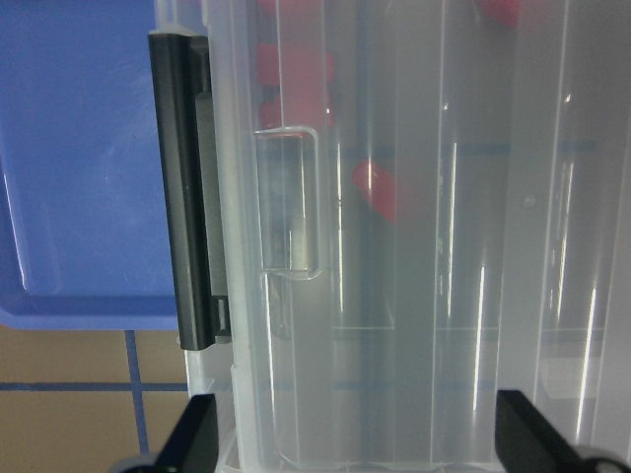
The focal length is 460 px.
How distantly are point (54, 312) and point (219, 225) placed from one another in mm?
278

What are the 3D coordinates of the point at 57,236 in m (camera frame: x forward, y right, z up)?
(0.441, -0.251, 0.002)

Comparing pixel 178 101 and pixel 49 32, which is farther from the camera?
pixel 49 32

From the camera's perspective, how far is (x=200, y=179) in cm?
25.0

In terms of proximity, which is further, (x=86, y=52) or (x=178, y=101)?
(x=86, y=52)

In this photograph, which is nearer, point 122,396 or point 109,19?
point 109,19

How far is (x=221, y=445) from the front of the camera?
295 mm

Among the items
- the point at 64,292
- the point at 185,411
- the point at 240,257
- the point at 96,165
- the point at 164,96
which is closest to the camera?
the point at 185,411

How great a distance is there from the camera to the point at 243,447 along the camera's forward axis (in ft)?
0.962

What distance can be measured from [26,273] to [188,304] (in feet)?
0.939

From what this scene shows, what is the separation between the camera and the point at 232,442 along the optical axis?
0.300 metres

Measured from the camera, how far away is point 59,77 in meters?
0.406

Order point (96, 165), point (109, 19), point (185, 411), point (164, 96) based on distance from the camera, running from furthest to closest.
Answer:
point (96, 165) > point (109, 19) > point (164, 96) > point (185, 411)

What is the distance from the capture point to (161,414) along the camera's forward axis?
486mm

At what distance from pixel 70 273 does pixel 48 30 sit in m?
0.223

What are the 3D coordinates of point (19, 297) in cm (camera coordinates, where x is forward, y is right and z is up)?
(44.8, -29.4, -5.8)

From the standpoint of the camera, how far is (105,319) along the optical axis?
0.432 metres

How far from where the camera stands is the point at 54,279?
0.452 meters

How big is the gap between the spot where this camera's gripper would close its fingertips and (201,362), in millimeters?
142

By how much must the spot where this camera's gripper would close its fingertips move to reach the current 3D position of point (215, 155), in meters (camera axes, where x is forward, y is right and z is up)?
(0.090, -0.068, 0.103)

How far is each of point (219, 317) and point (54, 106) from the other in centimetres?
28.3

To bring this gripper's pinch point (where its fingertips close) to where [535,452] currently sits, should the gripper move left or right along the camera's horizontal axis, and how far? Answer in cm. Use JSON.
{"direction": "right", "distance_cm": 4.4}

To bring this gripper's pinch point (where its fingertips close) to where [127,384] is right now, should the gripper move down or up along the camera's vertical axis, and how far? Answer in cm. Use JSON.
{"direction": "down", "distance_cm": 9.6}

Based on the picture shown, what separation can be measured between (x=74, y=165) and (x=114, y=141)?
0.046 m

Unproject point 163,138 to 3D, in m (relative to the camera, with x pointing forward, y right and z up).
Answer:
(0.240, -0.081, 0.052)

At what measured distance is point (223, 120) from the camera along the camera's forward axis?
0.246 meters

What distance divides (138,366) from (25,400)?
5.39 inches
